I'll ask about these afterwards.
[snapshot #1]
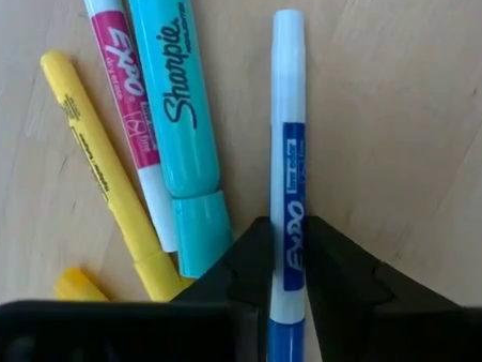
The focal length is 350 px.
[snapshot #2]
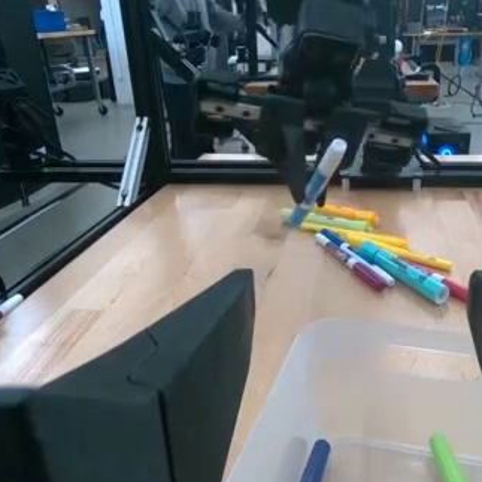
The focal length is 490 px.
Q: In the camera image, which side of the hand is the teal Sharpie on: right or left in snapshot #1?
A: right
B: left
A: B
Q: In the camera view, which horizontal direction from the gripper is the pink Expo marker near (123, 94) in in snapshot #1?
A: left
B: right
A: A
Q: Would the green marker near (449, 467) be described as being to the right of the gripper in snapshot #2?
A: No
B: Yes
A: B
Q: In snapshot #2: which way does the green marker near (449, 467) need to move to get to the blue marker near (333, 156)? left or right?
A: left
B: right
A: A
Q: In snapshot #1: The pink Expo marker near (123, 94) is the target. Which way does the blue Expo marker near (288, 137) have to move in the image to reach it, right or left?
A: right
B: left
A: B
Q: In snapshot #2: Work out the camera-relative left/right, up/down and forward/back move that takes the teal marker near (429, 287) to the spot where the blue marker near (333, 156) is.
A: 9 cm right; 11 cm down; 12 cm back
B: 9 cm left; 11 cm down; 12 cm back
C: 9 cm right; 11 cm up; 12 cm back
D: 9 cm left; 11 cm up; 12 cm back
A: D
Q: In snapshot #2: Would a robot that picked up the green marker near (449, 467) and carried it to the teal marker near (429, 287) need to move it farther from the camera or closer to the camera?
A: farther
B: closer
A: A
